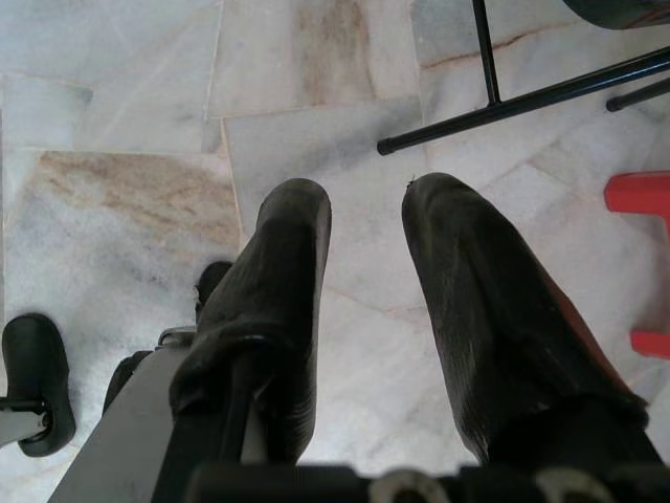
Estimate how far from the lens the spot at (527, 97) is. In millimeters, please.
526 millimeters, roughly.
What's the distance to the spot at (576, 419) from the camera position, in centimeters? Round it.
Its depth is about 7 centimeters.
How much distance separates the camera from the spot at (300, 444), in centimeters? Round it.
That's 8 centimeters.
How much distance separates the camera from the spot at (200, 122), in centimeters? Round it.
It's 61 centimeters away.
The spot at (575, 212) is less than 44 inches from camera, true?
Yes
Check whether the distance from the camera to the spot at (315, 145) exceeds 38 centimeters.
Yes
